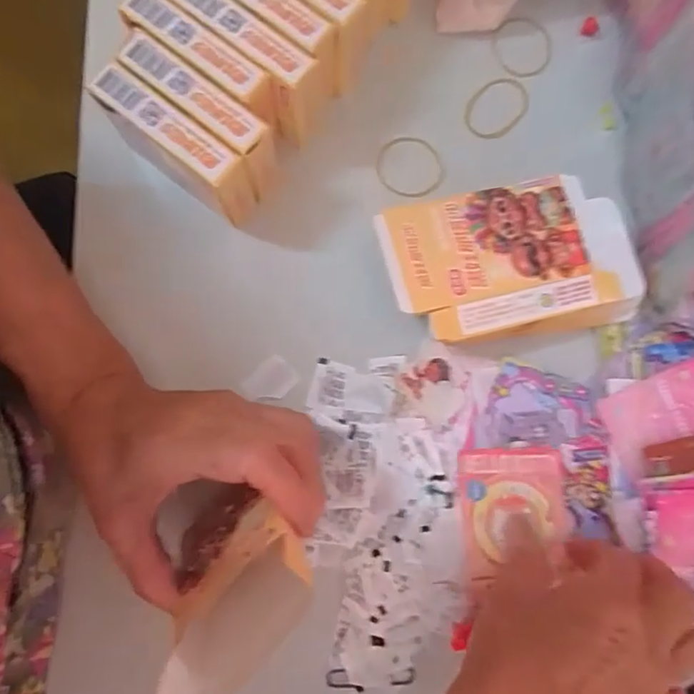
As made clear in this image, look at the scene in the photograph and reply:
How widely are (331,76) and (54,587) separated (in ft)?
1.082

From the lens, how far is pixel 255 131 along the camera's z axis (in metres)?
0.286

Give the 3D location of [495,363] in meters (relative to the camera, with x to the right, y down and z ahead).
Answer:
(0.092, 0.010, 0.340)

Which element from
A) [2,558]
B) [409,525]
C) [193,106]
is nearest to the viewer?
[2,558]

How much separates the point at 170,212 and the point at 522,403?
0.817ft

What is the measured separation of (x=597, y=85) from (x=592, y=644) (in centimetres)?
34.1

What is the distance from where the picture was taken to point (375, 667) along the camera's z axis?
302 mm

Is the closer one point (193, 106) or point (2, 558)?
point (2, 558)

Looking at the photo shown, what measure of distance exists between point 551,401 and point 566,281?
0.241 ft

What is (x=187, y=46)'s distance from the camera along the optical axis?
292 mm

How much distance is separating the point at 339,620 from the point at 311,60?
1.014 feet

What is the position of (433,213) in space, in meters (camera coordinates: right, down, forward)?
(0.051, -0.078, 0.320)

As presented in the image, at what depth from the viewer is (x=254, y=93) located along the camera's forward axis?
29.0cm

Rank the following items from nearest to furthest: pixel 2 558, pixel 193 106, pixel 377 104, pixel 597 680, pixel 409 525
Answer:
pixel 597 680 → pixel 2 558 → pixel 193 106 → pixel 409 525 → pixel 377 104

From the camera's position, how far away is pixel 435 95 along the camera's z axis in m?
0.364

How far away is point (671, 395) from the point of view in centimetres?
33.5

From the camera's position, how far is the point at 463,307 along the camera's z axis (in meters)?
0.309

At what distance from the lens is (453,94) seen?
0.365 metres

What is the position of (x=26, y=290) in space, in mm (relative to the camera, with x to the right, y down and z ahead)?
(-165, -29, 283)

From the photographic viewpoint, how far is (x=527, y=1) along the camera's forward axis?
14.67 inches

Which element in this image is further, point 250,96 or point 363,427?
point 363,427

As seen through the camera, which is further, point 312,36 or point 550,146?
point 550,146

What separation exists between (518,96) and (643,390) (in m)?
0.210
